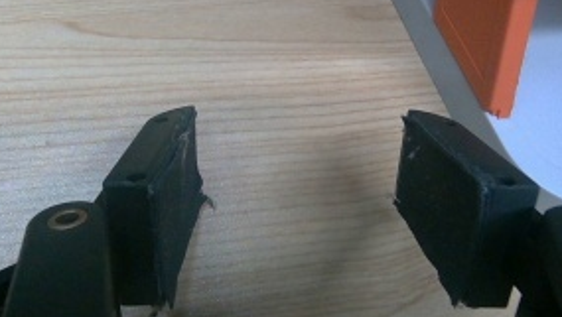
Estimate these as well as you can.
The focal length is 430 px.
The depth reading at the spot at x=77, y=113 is 11.0 centimetres.
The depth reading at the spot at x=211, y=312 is 9.5 centimetres.
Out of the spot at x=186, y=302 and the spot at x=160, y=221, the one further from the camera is the spot at x=186, y=302.
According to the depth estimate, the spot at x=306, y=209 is 11.0 centimetres from the camera.
